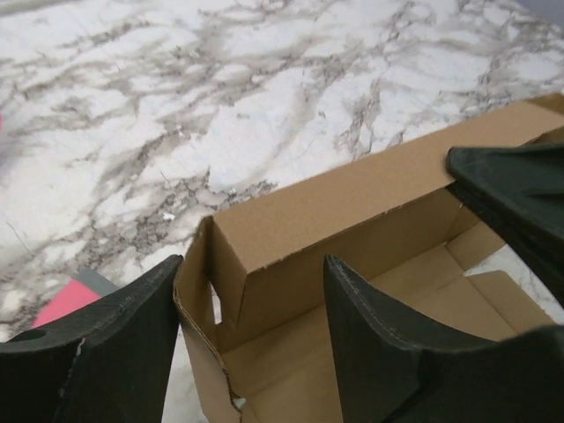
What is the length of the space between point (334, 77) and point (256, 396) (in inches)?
12.88

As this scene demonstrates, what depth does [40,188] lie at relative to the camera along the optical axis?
0.917 ft

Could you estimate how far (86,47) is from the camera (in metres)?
0.378

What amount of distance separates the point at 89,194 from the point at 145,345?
22.0 cm

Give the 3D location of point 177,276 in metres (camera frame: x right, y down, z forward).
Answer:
(-0.035, 0.022, 0.128)

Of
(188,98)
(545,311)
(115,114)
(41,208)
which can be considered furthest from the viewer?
(188,98)

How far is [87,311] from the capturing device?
0.291 feet

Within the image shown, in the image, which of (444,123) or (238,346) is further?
(444,123)

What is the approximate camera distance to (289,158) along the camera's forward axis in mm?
339

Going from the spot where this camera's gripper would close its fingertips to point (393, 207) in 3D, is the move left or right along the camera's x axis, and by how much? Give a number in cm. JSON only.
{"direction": "right", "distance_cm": 5.6}

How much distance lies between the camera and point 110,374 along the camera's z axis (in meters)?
0.077

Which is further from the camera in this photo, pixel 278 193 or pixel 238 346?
pixel 238 346

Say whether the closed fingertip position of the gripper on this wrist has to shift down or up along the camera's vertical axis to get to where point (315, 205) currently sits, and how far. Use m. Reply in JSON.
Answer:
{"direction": "up", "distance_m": 0.023}

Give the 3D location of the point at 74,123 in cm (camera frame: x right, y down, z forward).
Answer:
(-17.7, -7.5, 32.0)

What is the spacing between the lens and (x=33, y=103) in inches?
12.81

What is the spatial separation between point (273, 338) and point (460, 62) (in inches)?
16.56

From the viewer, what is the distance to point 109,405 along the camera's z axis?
7.7 centimetres

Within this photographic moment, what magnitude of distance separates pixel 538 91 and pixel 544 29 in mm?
173

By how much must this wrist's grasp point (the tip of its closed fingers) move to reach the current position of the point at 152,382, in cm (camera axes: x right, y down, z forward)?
(-2.5, 2.7, -4.5)

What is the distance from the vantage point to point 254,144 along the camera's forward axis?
1.120 feet

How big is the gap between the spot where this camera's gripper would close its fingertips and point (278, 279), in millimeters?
50

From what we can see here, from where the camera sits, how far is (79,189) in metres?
0.285

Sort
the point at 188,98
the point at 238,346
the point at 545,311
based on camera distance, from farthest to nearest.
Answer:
1. the point at 188,98
2. the point at 545,311
3. the point at 238,346

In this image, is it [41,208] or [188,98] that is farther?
[188,98]

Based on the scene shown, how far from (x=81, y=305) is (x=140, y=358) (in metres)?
0.147

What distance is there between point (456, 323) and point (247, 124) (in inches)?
9.37

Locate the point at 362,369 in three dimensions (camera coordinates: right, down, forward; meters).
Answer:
(0.019, 0.037, 0.089)
